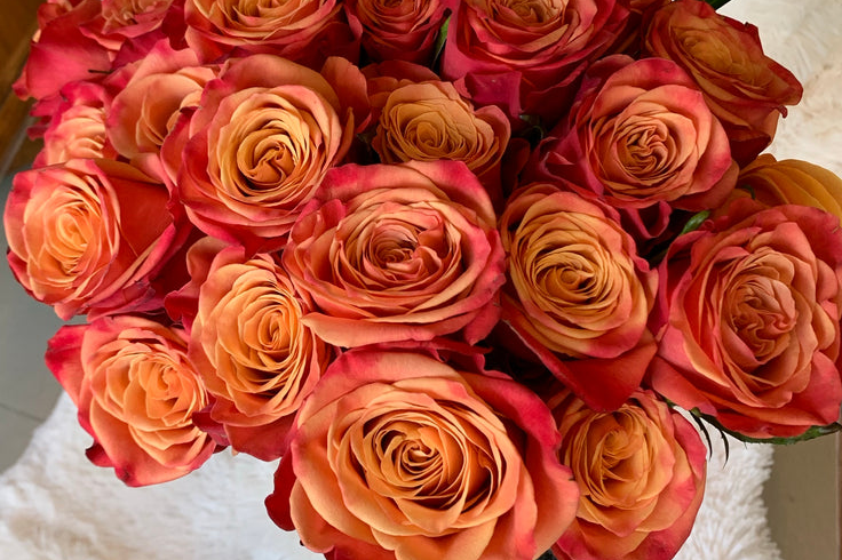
### Looking at this photo, what's the depth of the rose bloom @ (x=421, y=477)?
33.3 cm

